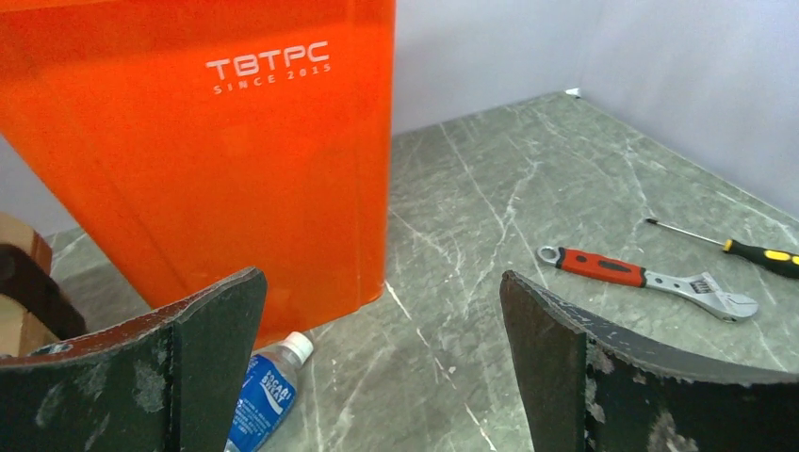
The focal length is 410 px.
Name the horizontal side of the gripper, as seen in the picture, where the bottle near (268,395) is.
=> left
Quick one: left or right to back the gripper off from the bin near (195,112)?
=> right
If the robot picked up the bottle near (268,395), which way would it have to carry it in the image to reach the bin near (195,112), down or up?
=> up
